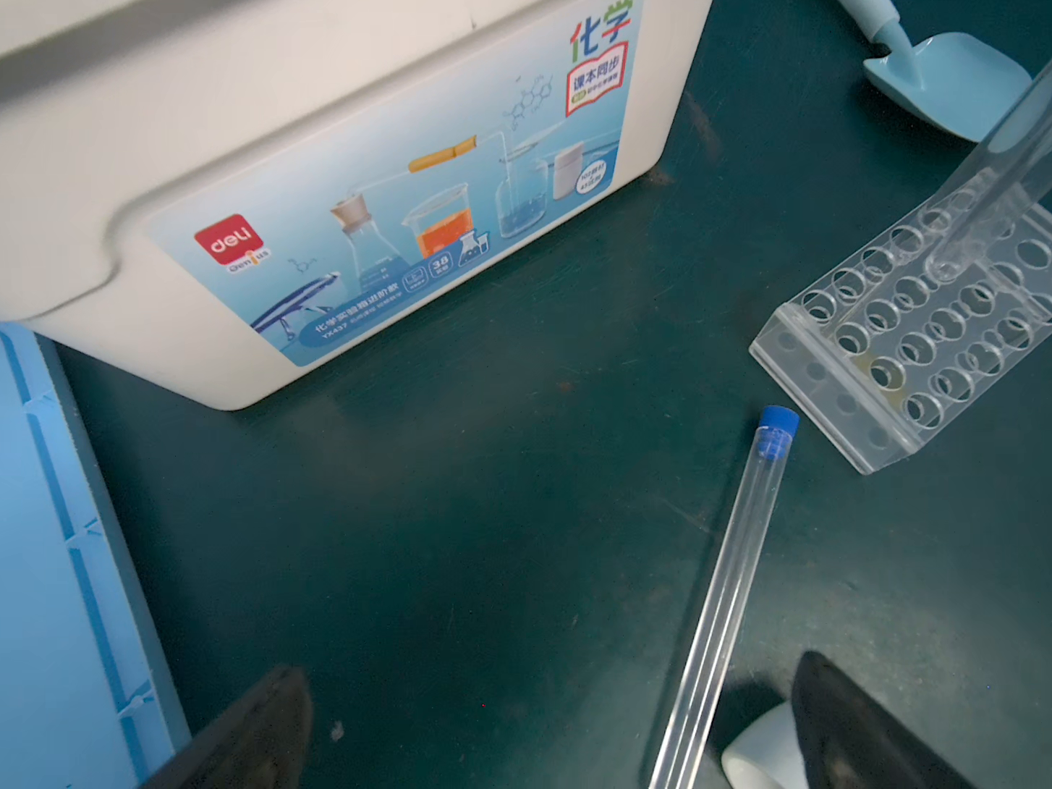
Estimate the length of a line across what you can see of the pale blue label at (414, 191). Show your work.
Physical size ≈ 16.5 cm
Opposite edges: (216, 296), (631, 77)
Size in the image = √((631 - 216)² + (296 - 77)²) = 469 px
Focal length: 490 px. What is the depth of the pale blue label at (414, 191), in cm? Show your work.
Depth = focal length · physical size / size in the image = 490 · 16.5 / 469 = 17.2 cm
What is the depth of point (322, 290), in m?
0.189
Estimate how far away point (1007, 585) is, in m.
0.198
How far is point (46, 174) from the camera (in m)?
0.106
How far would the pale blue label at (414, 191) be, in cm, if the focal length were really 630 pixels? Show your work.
Depth = focal length · physical size / size in the image = 630 · 16.5 / 469 = 22.2 cm
